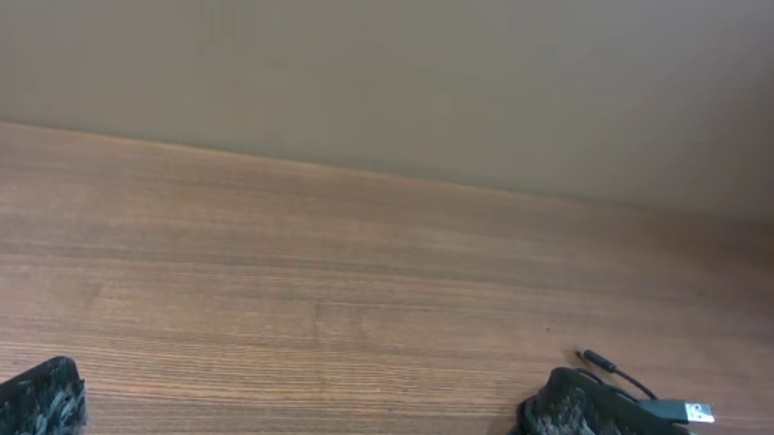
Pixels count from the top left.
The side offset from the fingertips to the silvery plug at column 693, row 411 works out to 10 in right.
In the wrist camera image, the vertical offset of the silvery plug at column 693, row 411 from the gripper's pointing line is 7 in down.
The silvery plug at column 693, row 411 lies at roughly 12 in from the camera.
